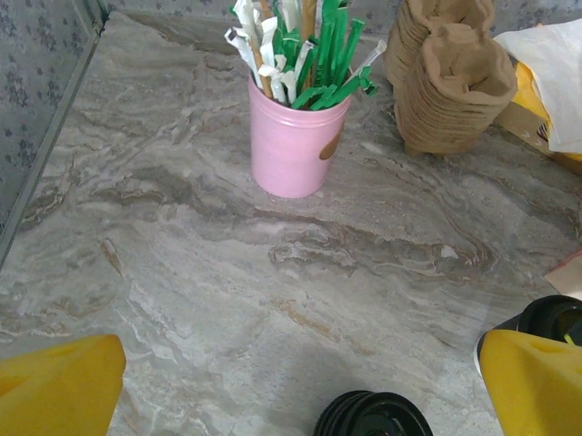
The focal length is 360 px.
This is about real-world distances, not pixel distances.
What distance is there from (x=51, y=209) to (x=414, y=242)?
1.479ft

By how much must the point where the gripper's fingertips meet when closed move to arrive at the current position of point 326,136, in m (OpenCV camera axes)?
(0.030, -0.120, 0.278)

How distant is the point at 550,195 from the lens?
504mm

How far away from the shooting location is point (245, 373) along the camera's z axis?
1.201 ft

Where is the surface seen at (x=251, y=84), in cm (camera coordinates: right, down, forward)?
(-4.3, -12.9, 34.4)

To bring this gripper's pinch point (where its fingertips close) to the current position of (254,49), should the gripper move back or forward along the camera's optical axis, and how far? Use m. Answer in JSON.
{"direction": "forward", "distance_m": 0.201}

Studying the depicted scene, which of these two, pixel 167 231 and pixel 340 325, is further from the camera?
pixel 167 231

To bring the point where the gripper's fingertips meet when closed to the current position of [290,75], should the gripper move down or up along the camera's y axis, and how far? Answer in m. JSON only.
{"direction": "up", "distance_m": 0.149}

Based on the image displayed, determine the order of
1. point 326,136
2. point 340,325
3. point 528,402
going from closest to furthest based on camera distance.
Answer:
point 528,402 < point 326,136 < point 340,325

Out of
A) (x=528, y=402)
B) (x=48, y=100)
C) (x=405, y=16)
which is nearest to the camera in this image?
(x=528, y=402)

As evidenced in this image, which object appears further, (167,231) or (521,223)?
(521,223)

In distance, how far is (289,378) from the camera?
368mm

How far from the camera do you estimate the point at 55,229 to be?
16.53 inches

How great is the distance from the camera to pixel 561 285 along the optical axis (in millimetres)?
428

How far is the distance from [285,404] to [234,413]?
52 millimetres

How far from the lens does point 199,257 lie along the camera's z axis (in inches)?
16.51

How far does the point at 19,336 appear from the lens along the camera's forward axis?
364mm

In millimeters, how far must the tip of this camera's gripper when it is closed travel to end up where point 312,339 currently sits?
310

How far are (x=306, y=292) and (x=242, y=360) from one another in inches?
3.94

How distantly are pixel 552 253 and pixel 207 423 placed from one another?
46.3 cm

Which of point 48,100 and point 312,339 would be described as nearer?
point 312,339

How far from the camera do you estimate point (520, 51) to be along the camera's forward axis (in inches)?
20.67

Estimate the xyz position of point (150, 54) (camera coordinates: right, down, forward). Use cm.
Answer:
(-23.3, -26.4, 56.8)

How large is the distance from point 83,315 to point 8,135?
0.272 metres

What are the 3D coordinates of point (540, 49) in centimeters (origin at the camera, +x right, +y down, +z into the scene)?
(37.5, -25.9, 53.9)

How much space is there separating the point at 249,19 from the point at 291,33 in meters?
0.039

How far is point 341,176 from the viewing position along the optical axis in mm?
489
